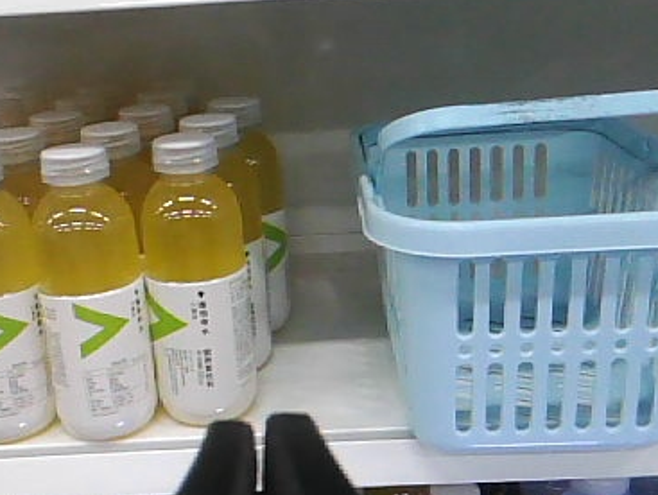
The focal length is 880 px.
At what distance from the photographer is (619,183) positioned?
2.085ft

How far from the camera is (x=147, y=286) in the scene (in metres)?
0.54

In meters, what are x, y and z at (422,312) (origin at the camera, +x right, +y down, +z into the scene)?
(0.050, 0.036, 0.489)

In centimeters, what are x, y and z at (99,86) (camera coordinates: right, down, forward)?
(-21.7, -15.1, 82.2)

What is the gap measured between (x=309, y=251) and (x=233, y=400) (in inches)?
12.70

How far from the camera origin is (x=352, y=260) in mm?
841

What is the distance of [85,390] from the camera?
53.3 centimetres

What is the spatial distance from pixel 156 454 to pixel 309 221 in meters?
0.36

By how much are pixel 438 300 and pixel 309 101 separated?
39.7 centimetres

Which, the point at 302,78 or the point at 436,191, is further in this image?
the point at 302,78

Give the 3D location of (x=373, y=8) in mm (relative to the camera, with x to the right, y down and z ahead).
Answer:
(39, -215, 805)

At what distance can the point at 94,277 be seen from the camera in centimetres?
51.5

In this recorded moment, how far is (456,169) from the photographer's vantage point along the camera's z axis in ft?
2.32

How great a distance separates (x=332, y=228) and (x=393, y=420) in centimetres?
32.5

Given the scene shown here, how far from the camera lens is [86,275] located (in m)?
0.51

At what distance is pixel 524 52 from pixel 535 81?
0.094 ft

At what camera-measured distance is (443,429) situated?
0.52 metres

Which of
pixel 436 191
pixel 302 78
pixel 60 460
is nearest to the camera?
pixel 60 460

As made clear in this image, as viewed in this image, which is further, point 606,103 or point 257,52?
point 257,52

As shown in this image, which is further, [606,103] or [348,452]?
[348,452]

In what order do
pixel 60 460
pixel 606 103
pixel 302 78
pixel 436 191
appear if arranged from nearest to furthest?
1. pixel 606 103
2. pixel 60 460
3. pixel 436 191
4. pixel 302 78

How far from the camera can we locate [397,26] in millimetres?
814

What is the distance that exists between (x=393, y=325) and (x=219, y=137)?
16.7 centimetres
